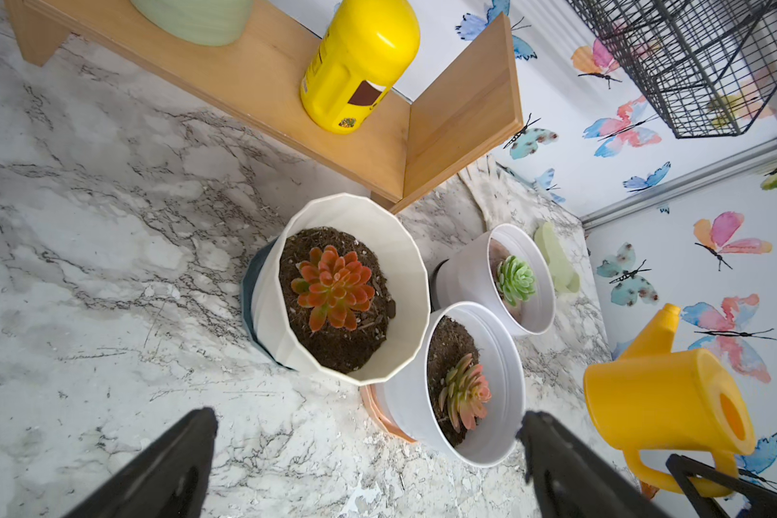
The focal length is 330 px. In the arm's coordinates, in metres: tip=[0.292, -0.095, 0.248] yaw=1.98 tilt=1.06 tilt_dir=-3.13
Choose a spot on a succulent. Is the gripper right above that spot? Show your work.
Succulent: pixel (332, 288)
Spot straight below the gripper: (207, 420)
Error right in the picture ~ 0.051 m
Error up in the picture ~ 0.085 m
Picture right, in the arm's axes = (cos(yaw), sin(yaw)) = (cos(1.98), sin(1.98)) = (-0.398, 0.917)
Picture up, in the arm's axes = (-sin(yaw), cos(yaw)) = (-0.917, -0.398)
Move = error right * picture right + error up * picture up = 0.051 * (-0.398, 0.917) + 0.085 * (-0.917, -0.398) = (-0.098, 0.013) m
Goal = tip + move = (0.292, -0.095) + (-0.098, 0.013) = (0.194, -0.082) m
Length of the move = sqrt((-0.098)**2 + 0.013**2) = 0.099 m
Lined up (within 0.02 m)? 0.099 >= 0.02, so no
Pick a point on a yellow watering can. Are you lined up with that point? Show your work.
Yellow watering can: pixel (664, 399)
Spot straight below the gripper: (207, 420)
Error right in the picture ~ 0.382 m
Error up in the picture ~ 0.015 m
Picture right, in the arm's axes = (cos(yaw), sin(yaw)) = (cos(1.98), sin(1.98)) = (-0.398, 0.917)
Picture up, in the arm's axes = (-sin(yaw), cos(yaw)) = (-0.917, -0.398)
Move = error right * picture right + error up * picture up = 0.382 * (-0.398, 0.917) + 0.015 * (-0.917, -0.398) = (-0.166, 0.344) m
Goal = tip + move = (0.292, -0.095) + (-0.166, 0.344) = (0.126, 0.249) m
Length of the move = sqrt((-0.166)**2 + 0.344**2) = 0.382 m
Lined up (within 0.02 m)? 0.382 >= 0.02, so no
